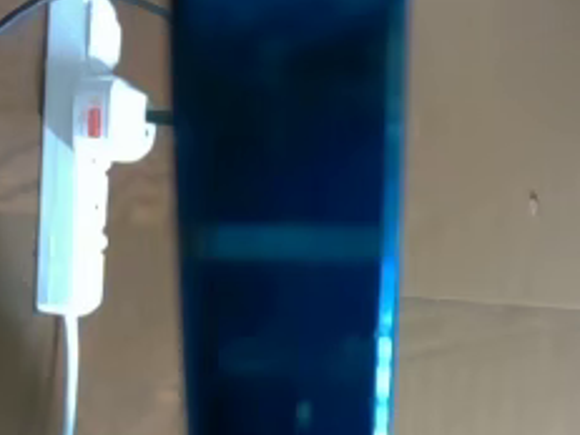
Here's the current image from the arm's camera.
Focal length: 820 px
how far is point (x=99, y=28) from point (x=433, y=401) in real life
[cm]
56.7
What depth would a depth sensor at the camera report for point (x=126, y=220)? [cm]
69.4
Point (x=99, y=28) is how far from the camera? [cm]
53.1
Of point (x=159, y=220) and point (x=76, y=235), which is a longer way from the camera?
point (x=159, y=220)
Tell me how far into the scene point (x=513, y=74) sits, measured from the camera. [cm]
87.8
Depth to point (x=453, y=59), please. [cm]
89.3
